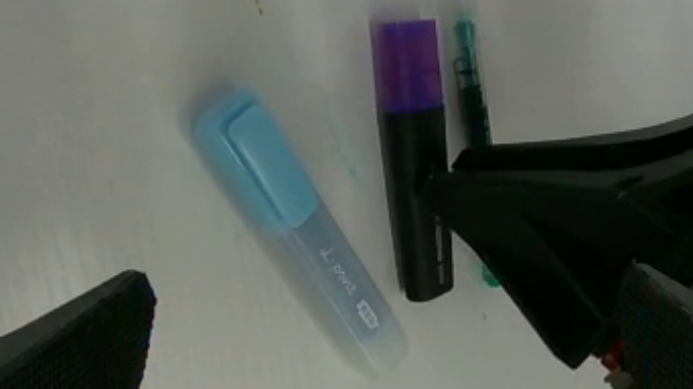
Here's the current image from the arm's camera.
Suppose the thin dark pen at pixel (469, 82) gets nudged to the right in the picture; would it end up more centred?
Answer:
no
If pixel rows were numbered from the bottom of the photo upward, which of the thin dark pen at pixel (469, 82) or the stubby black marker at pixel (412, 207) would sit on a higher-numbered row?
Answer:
the thin dark pen
